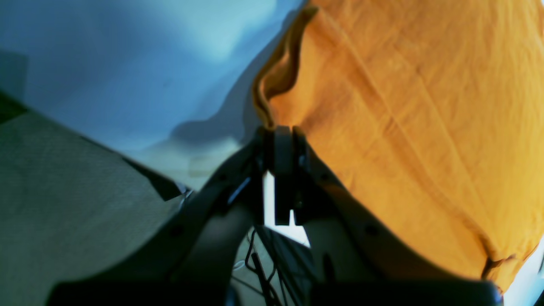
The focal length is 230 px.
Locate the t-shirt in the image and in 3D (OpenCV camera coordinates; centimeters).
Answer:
(404,106), at (9.7, -3.7, 17.4)

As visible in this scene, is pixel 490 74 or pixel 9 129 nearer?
pixel 490 74

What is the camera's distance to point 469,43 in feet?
0.600

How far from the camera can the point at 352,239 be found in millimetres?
60

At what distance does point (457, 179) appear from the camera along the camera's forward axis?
0.219 meters

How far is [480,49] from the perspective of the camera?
0.620 ft

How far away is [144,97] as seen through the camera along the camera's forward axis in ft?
0.329

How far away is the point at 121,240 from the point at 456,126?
3.282 ft

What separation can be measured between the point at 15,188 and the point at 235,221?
945 mm

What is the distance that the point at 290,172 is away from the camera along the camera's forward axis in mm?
93

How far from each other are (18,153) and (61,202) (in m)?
0.180

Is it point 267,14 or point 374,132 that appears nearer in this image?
point 267,14

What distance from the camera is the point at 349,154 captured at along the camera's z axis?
15.9 cm

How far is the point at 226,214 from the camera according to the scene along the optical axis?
0.076 metres

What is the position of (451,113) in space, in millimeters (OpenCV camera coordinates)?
(151, -36, 197)

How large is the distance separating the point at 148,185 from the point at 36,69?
2.685 feet

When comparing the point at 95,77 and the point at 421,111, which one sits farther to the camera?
the point at 421,111

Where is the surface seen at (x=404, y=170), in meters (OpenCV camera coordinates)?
(0.106, 0.013, 0.191)
